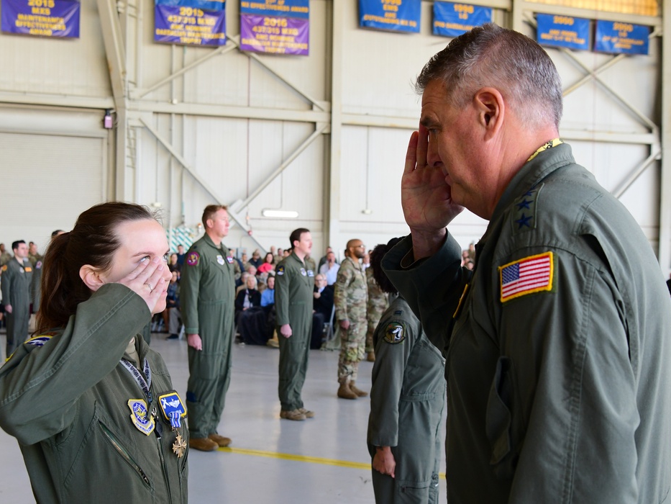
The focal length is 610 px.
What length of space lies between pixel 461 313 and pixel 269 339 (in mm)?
10184

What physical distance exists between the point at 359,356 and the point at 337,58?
29.4 ft

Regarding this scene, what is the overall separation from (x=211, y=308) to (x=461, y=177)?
4190mm

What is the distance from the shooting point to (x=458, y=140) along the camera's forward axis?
1.12 meters

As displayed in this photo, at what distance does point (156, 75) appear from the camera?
13.6 meters

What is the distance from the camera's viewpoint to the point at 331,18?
14.1 metres

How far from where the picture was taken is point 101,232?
1617 millimetres

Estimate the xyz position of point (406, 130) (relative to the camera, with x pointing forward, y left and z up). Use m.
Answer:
(14.67, -1.72, 2.93)

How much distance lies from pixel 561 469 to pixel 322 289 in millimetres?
10544

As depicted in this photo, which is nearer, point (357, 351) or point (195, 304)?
point (195, 304)

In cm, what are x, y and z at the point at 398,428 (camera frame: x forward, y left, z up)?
(269, -28, -78)

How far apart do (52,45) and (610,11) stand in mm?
13076

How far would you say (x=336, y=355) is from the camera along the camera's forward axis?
10.3 meters

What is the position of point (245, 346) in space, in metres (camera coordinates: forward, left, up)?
(10.87, 1.61, -1.69)

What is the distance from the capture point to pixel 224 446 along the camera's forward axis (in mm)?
5026

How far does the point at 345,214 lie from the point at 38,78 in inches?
289

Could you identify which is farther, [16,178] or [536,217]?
[16,178]

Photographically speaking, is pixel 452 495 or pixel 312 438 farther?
pixel 312 438

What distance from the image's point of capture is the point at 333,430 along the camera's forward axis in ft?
18.2

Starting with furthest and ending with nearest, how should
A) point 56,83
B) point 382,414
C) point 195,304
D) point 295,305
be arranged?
point 56,83 → point 295,305 → point 195,304 → point 382,414

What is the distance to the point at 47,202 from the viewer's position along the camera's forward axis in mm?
13419

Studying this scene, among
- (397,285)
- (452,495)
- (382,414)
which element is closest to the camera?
(452,495)

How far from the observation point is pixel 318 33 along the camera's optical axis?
46.4 ft
